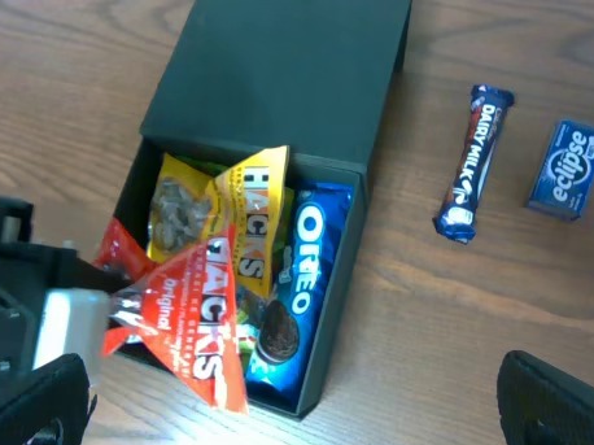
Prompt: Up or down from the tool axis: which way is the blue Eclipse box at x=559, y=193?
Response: Down

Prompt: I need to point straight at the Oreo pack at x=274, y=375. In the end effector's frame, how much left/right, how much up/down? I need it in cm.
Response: Left 1.0 centimetres, down 15.7 centimetres

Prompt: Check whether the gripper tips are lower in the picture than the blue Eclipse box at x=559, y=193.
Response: Yes

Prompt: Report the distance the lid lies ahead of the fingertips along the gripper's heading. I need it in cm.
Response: 30.7 centimetres

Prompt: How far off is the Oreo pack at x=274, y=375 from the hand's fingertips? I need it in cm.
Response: 23.0 centimetres

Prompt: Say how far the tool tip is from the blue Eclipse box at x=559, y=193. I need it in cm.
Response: 33.0 centimetres

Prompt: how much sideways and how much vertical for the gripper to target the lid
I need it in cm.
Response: Left 0.7 centimetres, up 4.8 centimetres

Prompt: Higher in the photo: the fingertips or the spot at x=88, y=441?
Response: The fingertips

